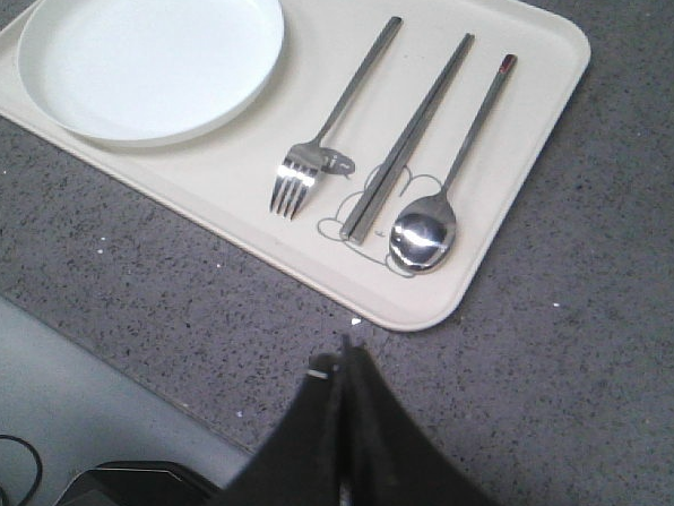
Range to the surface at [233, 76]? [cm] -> That's 38.8 cm.
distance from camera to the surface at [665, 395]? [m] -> 0.293 m from the camera.
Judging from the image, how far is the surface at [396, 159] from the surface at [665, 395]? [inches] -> Around 7.8 in, point to point.
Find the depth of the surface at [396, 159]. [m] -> Roughly 0.358 m.
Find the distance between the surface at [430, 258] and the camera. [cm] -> 32.3 cm.
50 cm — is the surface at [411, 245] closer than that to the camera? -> Yep.
